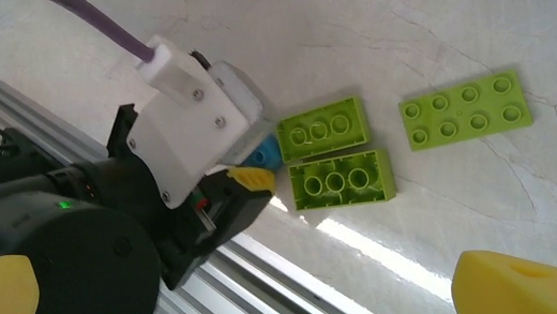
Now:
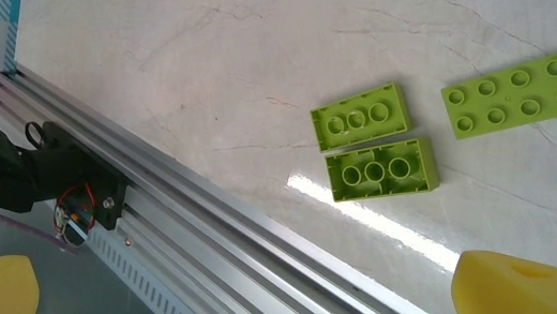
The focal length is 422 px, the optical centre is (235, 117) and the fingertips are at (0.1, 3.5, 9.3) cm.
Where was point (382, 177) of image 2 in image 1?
[343, 187]
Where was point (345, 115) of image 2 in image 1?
[308, 126]
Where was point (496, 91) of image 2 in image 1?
[448, 106]
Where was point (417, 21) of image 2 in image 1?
[377, 38]
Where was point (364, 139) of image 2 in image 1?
[326, 150]
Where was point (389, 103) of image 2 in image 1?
[350, 115]
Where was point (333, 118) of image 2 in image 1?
[296, 129]
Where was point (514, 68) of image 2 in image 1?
[465, 84]
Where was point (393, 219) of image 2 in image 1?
[353, 229]
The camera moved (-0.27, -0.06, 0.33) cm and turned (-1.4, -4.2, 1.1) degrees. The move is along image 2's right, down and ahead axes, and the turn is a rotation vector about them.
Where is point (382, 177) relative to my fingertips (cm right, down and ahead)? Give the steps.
In image 1: (343, 187)
Lens distortion: small
Without the rotation = (343, 187) rotated by (1.4, 4.2, -1.1) degrees = (377, 175)
Disparity in x = 377 - 382 = -5 px, too small to triangulate
Depth by eye: about 26.0 cm
Right of the camera = (x - centre x) * depth / focal length = (382 - 235) * 26.0 / 422 = 9.1 cm
Down from the camera = (y - centre y) * depth / focal length = (177 - 117) * 26.0 / 422 = 3.7 cm
From the fingertips = (right, down, depth) - fingertips = (9.1, 3.7, 26.0) - (0.1, 3.5, 9.3) = (9.0, 0.2, 16.7) cm
Would closing now pinch that exact spot? no
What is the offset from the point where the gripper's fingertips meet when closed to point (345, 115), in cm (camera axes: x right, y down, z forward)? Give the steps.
In image 1: (308, 126)
Lens distortion: small
Without the rotation = (308, 126) rotated by (1.4, 4.2, -1.1) degrees = (340, 114)
Disparity in x = 340 - 345 = -5 px, too small to triangulate
Depth by eye: about 29.1 cm
Right of the camera = (x - centre x) * depth / focal length = (345 - 235) * 29.1 / 422 = 7.6 cm
Down from the camera = (y - centre y) * depth / focal length = (115 - 117) * 29.1 / 422 = -0.1 cm
From the fingertips = (right, down, depth) - fingertips = (7.6, -0.1, 29.1) - (0.1, 3.5, 9.3) = (7.5, -3.6, 19.8) cm
Would closing now pinch that exact spot? no
